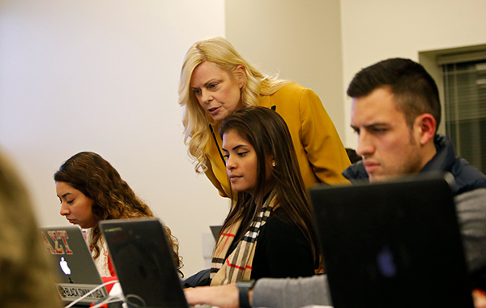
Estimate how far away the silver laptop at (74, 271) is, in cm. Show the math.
Endpoints: (55, 227), (88, 305)
Physical size ≈ 14.7 cm
Size in the image = sqrt((88 - 55)^2 + (305 - 227)^2) = 85 px
Focal length ≈ 1770 px
Depth = focal length * physical size / size in the image = 1770 * 14.7 / 85 = 306.1 cm
